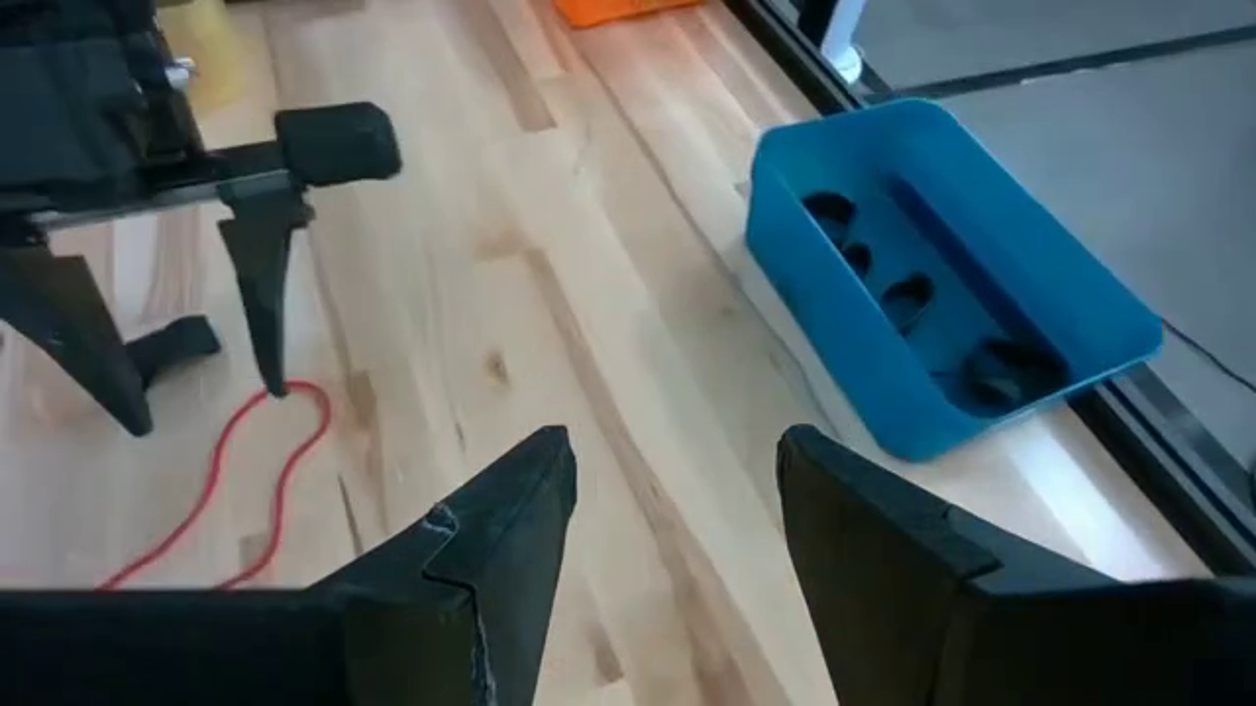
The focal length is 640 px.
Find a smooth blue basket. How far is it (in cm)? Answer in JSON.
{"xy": [952, 224], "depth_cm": 37.7}
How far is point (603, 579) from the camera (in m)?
0.271
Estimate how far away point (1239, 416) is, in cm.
137.2
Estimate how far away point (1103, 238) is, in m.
1.641
